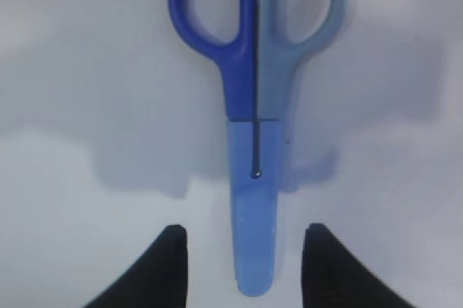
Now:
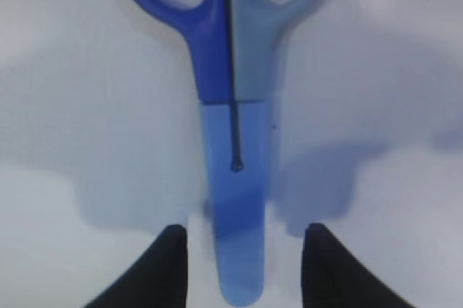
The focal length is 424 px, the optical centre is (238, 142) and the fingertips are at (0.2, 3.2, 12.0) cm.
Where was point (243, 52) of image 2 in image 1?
[265, 80]
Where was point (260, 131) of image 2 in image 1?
[276, 145]
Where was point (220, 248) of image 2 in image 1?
[237, 244]
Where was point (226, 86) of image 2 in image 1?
[250, 106]
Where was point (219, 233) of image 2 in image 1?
[236, 231]
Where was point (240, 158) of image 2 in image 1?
[259, 167]
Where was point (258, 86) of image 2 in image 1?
[277, 108]
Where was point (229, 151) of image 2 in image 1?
[250, 161]
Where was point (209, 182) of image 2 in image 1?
[231, 188]
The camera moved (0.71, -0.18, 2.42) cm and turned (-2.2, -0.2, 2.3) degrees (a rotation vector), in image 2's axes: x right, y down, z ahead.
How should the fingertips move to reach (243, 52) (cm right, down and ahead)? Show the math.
Match in image 1: (265, 80)
Lens distortion: small
Without the rotation = (265, 80) rotated by (2.2, 0.2, -2.3) degrees = (264, 62)
Disparity in x = 264 - 243 = 21 px
Pixels from centre = 264 - 238 = 26 px
Depth = (focal length * move right - pixels from centre * move ahead) / disparity = (424 * 0.71 - 26 * 2.42) / 21 = (301.04 - 62.92) / 21 = 238.12 / 21 = 11.3 cm
Right of the camera = (x - centre x) * depth / focal length = (243 - 238) * 11.3 / 424 = 0.1 cm
Down from the camera = (y - centre y) * depth / focal length = (52 - 142) * 11.3 / 424 = -2.4 cm
From the fingertips = (right, down, depth) - fingertips = (0.1, -2.4, 11.3) - (0.2, 3.2, 12.0) = (-0.1, -5.6, -0.7) cm
Between the fingers? no
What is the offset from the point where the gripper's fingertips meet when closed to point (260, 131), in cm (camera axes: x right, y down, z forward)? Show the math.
Match in image 1: (276, 145)
Lens distortion: small
Without the rotation = (276, 145) rotated by (2.2, 0.2, -2.3) degrees = (277, 127)
Disparity in x = 277 - 260 = 17 px
Pixels from centre = 277 - 238 = 39 px
Depth = (focal length * move right - pixels from centre * move ahead) / disparity = (424 * 0.71 - 39 * 2.42) / 17 = (301.04 - 94.38) / 17 = 206.66 / 17 = 12.2 cm
Right of the camera = (x - centre x) * depth / focal length = (260 - 238) * 12.2 / 424 = 0.6 cm
Down from the camera = (y - centre y) * depth / focal length = (131 - 142) * 12.2 / 424 = -0.3 cm
From the fingertips = (right, down, depth) - fingertips = (0.6, -0.3, 12.2) - (0.2, 3.2, 12.0) = (0.4, -3.5, 0.2) cm
Between the fingers? no
